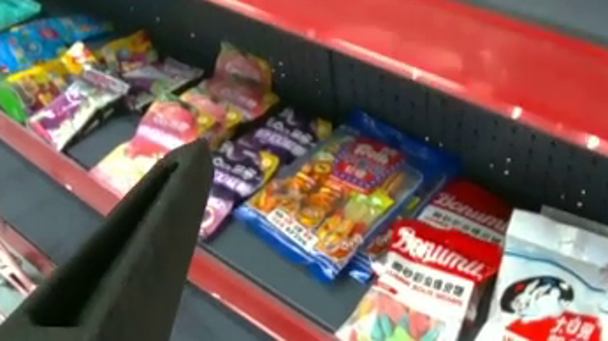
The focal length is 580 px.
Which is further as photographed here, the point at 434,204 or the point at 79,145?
the point at 79,145

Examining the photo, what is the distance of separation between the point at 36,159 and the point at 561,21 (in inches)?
34.58

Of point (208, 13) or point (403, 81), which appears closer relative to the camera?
point (403, 81)

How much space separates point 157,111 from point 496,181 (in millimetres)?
492

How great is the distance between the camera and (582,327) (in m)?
0.53

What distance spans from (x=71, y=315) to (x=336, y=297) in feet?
1.87

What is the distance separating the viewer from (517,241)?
60.2 centimetres

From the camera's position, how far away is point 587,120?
223 mm

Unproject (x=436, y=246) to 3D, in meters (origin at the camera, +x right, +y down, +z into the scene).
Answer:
(0.148, 0.085, 0.618)

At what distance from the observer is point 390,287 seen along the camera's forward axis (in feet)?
2.00

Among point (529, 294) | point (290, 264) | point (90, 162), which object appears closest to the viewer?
point (529, 294)

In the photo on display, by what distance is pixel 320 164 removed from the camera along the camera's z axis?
75.7cm

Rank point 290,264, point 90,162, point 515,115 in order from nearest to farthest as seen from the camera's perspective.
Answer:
point 515,115 < point 290,264 < point 90,162

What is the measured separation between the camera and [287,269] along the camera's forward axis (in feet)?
2.22

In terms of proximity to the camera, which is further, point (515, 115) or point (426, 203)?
point (426, 203)

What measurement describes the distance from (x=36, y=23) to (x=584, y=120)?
1108 mm

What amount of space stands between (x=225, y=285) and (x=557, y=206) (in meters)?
0.42

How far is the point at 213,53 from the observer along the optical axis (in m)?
1.01

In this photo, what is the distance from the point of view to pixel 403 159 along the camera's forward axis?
74.6 cm

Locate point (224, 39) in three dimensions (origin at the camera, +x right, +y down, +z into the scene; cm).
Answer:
(-12.2, -21.1, 96.9)

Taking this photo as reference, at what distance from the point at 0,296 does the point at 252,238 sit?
34.05 inches

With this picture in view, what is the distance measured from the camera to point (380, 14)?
27.3 centimetres

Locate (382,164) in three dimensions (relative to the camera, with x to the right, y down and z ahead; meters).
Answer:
(0.105, -0.007, 0.743)
